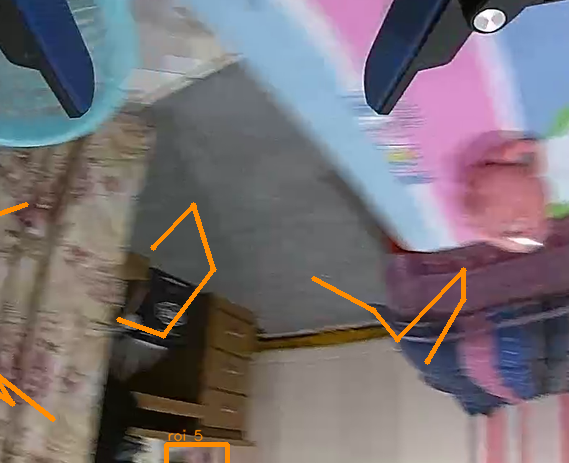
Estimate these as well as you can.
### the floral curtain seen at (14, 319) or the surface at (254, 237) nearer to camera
floral curtain seen at (14, 319)

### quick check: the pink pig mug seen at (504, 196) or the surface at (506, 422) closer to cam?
pink pig mug seen at (504, 196)

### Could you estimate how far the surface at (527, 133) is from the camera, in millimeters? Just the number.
355

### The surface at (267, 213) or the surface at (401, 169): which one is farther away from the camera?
surface at (267, 213)

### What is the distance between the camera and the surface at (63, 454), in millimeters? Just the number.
610

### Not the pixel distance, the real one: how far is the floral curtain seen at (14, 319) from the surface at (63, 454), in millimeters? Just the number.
299

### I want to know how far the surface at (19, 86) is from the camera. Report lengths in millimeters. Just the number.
357

